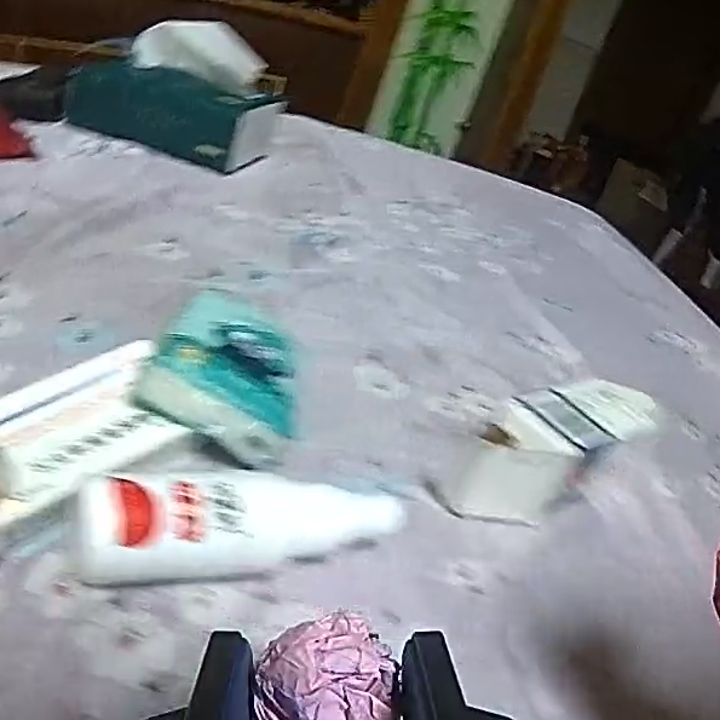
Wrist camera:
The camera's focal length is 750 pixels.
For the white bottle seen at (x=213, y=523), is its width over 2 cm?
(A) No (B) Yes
B
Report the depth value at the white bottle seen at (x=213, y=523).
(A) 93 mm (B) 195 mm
B
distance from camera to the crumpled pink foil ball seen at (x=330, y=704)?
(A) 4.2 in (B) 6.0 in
A
